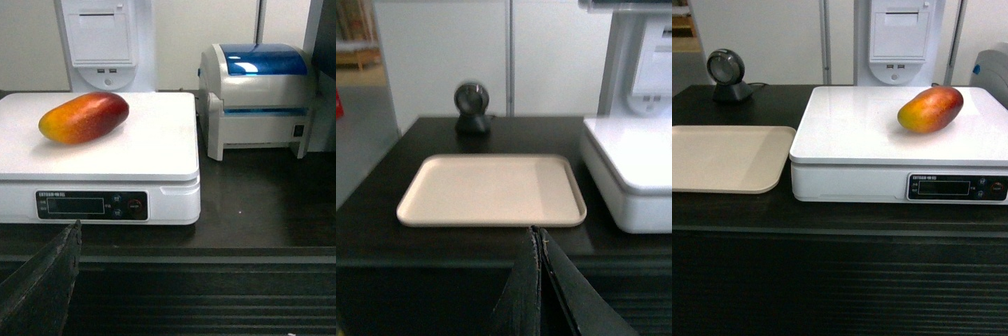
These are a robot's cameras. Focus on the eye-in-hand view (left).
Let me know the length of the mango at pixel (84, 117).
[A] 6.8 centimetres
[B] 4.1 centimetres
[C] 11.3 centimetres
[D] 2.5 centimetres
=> [C] 11.3 centimetres
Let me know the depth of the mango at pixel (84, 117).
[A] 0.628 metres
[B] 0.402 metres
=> [B] 0.402 metres
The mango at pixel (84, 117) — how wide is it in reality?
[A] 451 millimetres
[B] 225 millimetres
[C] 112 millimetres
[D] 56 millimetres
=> [D] 56 millimetres
